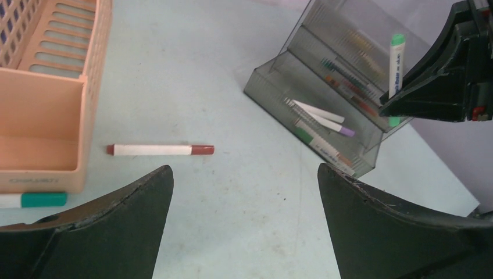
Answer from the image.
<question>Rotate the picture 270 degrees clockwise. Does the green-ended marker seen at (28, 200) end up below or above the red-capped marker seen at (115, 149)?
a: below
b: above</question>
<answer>a</answer>
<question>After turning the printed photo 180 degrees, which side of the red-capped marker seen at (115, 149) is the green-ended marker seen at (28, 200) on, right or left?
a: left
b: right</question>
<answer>b</answer>
